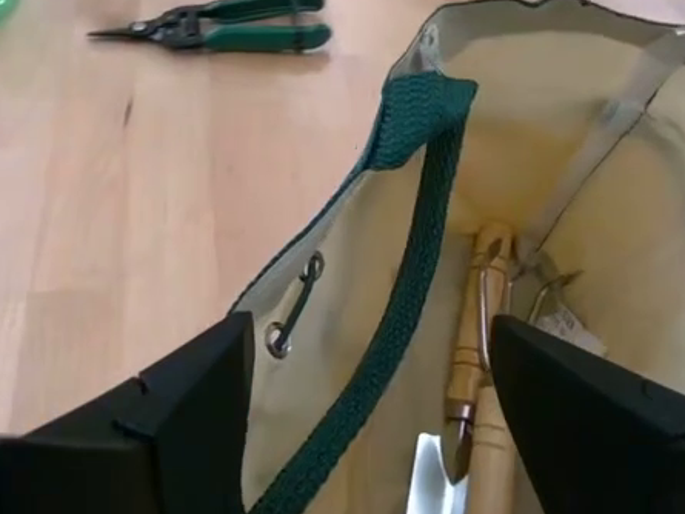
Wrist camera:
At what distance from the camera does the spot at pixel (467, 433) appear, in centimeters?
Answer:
21.2 cm
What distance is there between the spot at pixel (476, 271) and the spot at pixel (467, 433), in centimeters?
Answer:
7.1 cm
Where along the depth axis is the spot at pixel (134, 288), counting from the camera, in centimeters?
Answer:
25.2 cm
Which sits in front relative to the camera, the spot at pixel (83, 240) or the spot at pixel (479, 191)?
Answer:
the spot at pixel (479, 191)
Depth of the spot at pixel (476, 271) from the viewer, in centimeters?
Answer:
23.1 cm
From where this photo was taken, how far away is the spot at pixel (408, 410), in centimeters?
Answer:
21.6 cm
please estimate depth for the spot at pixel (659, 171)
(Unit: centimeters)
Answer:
17.3 cm
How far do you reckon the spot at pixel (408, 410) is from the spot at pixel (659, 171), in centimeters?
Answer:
13.2 cm
